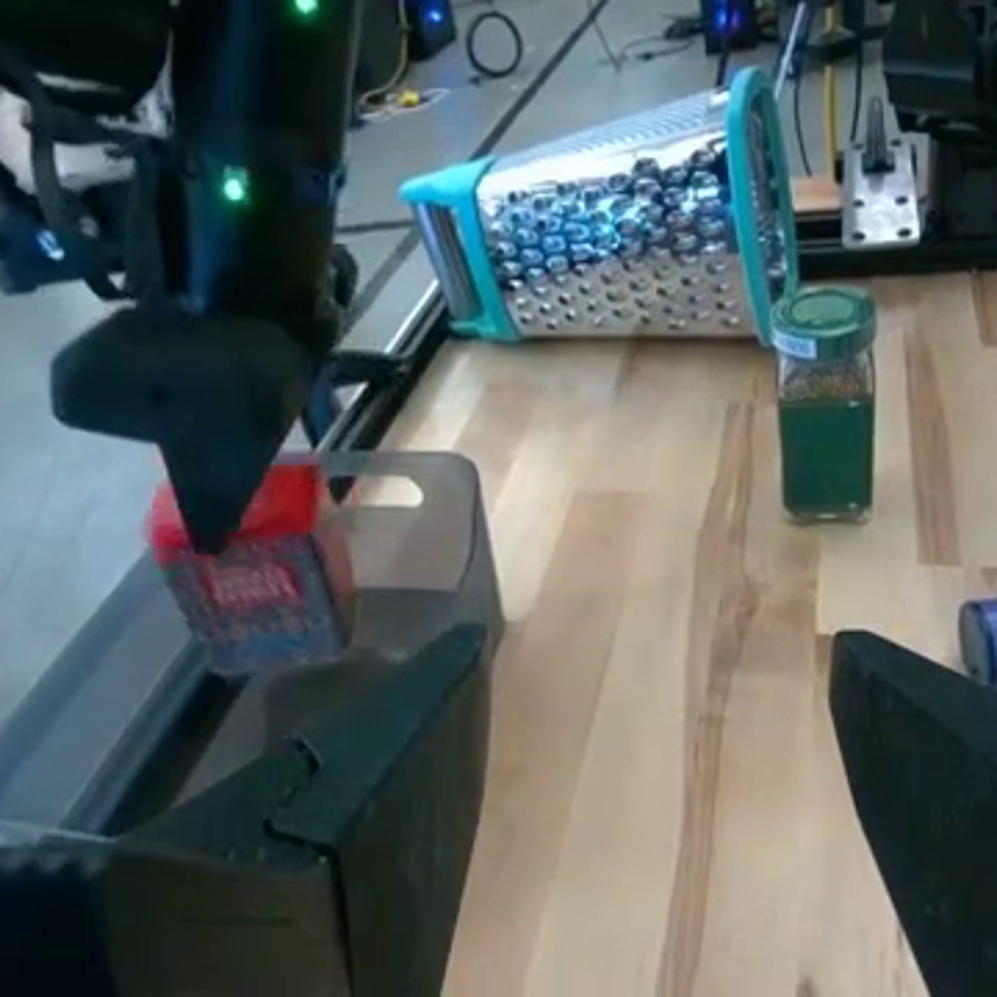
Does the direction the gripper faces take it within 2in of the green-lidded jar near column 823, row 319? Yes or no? no
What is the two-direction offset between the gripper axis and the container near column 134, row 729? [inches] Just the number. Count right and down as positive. (-7.8, 6.3)
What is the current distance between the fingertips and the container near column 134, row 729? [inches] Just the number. 13.3
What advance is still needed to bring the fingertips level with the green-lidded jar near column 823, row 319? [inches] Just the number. 11.4
